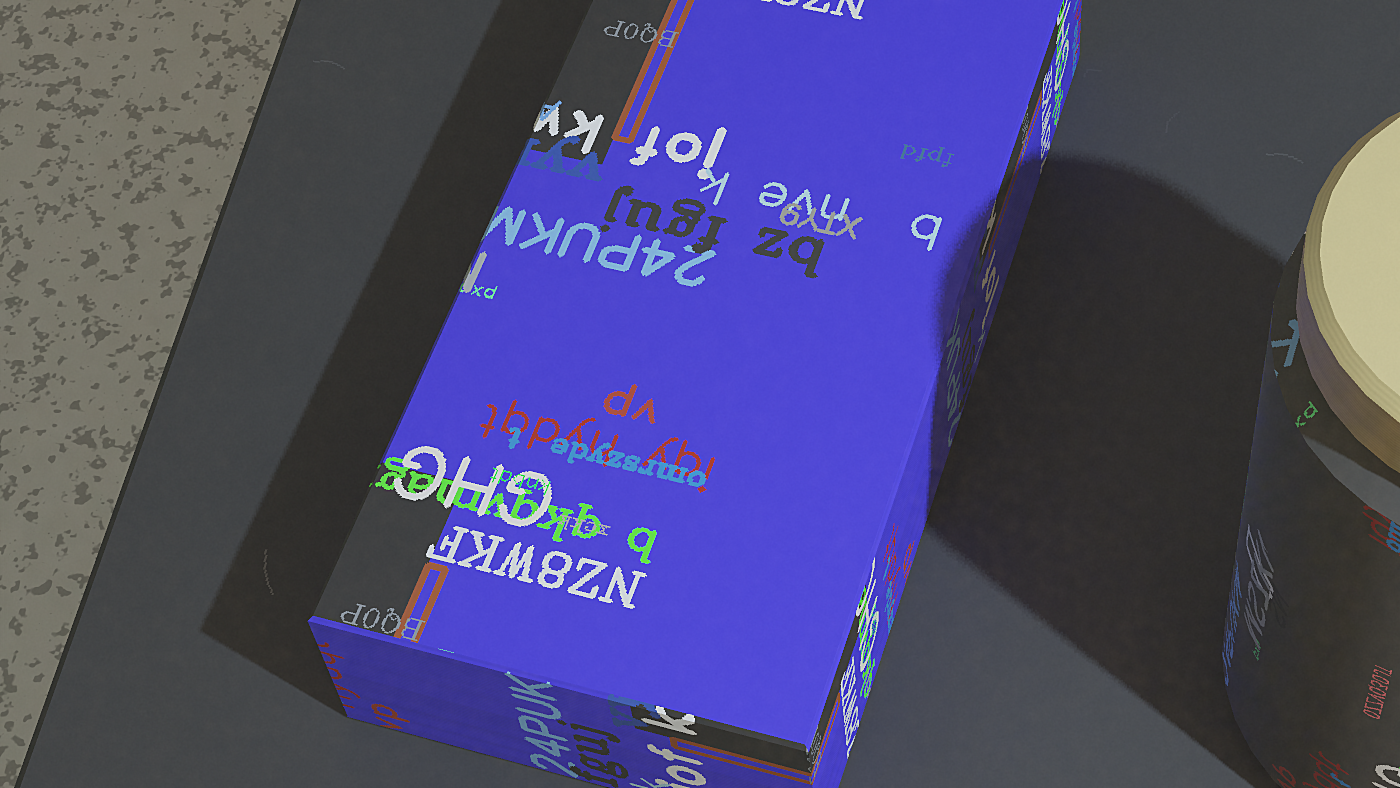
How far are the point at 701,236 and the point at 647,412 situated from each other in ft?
0.126

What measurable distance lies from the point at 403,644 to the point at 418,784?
37 mm

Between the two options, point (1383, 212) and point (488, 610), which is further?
point (488, 610)

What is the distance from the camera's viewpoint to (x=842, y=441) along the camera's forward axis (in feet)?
1.540

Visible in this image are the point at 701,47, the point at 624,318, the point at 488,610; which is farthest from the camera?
the point at 701,47

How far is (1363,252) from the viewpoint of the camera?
37.8 centimetres

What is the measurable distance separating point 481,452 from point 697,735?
0.065 metres

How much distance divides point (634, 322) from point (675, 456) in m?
0.029

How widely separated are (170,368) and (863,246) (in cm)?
14.1

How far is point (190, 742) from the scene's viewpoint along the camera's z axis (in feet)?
1.608

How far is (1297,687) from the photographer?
43.2 cm

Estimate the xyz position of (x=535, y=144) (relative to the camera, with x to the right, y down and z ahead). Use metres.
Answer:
(-0.031, -0.046, 0.511)

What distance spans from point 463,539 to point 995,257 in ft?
0.381

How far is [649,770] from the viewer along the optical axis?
465mm

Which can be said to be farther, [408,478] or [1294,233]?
[1294,233]

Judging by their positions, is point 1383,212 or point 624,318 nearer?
point 1383,212

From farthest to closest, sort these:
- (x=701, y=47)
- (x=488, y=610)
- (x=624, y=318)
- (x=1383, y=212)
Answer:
(x=701, y=47)
(x=624, y=318)
(x=488, y=610)
(x=1383, y=212)

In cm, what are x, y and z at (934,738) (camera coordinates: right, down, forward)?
(4.1, 6.0, 47.8)

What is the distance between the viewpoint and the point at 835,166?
1.648 feet

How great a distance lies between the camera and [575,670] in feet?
1.475

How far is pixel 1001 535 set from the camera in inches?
19.66

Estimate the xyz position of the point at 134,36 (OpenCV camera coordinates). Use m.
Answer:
(-0.326, -0.206, 1.590)

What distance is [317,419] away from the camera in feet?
1.726
